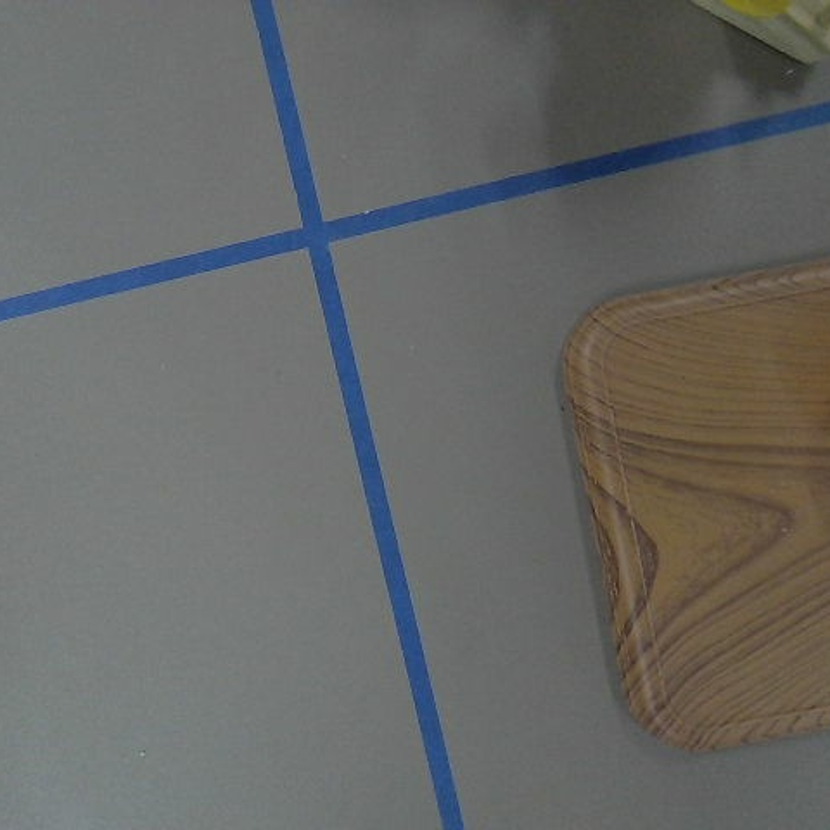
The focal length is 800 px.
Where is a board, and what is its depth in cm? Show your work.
Location: (721, 502)
Edges: (707, 282), (707, 749)
Size in the image = 749 - 282 = 467 px
Physical size: about 21.9 cm
Distance = focal length * physical size / size in the image = 800 * 21.9 / 467 = 37.5 cm
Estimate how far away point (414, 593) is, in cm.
39.3
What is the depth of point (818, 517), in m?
0.368
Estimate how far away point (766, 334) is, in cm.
37.0
